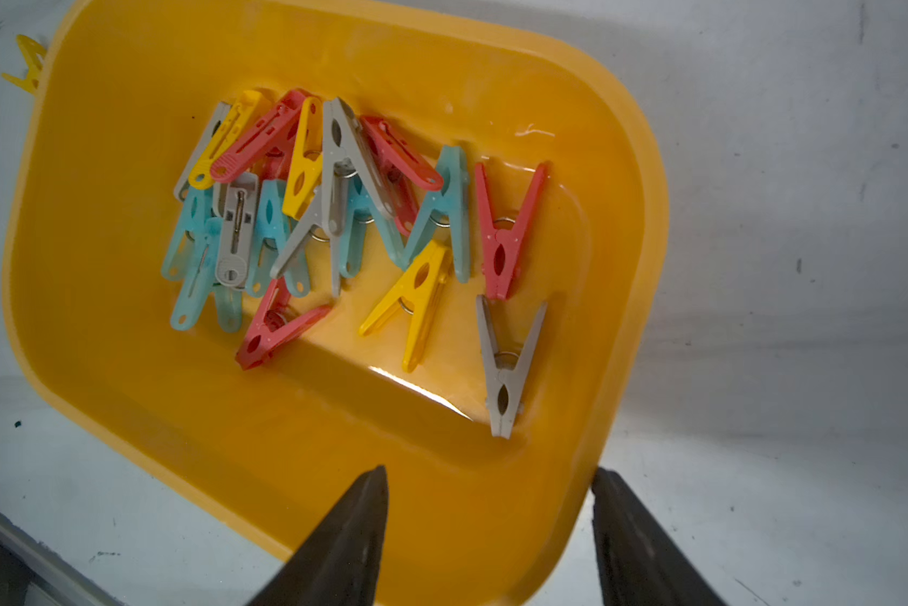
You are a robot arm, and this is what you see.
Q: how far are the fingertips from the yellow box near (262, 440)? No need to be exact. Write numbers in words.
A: Eleven centimetres
